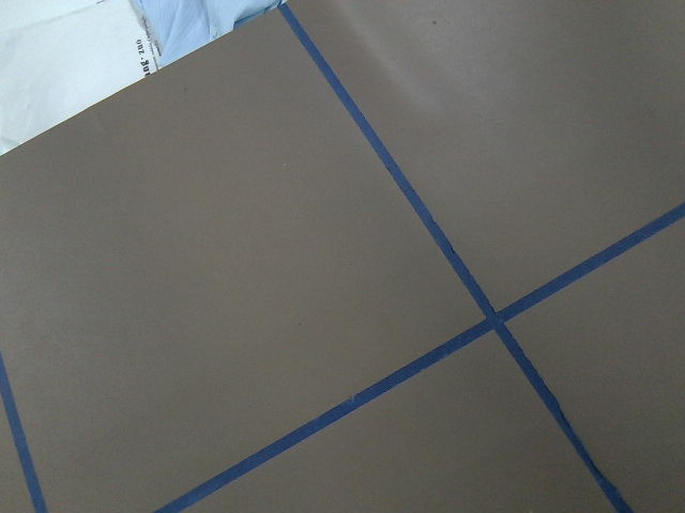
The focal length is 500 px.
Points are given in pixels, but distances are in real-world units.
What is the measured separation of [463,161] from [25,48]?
637mm

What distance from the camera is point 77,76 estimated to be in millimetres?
664

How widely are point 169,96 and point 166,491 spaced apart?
1.231ft

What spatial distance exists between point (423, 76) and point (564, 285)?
238mm

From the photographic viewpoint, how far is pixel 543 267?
414 mm

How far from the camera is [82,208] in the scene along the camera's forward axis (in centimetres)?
48.7

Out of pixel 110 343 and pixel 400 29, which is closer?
pixel 110 343

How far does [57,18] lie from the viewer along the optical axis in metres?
0.702

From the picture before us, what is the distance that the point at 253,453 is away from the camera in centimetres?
39.9

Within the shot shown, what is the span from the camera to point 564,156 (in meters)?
0.441

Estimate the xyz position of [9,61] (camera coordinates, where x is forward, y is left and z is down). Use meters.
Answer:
(0.686, 0.463, -0.275)

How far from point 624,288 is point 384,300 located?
193 millimetres

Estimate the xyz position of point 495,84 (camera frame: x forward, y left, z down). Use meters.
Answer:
(0.472, -0.144, -0.166)

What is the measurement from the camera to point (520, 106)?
1.514 ft

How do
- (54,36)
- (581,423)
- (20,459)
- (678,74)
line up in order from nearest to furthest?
(581,423) < (20,459) < (678,74) < (54,36)

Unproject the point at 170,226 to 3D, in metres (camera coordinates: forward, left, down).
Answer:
(0.470, 0.162, -0.032)

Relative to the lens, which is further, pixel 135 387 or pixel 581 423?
pixel 135 387

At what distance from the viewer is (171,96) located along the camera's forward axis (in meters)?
0.514

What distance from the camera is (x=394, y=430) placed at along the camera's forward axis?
390 mm

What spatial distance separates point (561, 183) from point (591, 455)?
8.77 inches

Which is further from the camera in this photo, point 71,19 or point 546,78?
point 71,19

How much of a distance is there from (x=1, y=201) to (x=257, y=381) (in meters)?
0.329

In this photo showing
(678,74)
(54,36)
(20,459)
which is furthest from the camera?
(54,36)
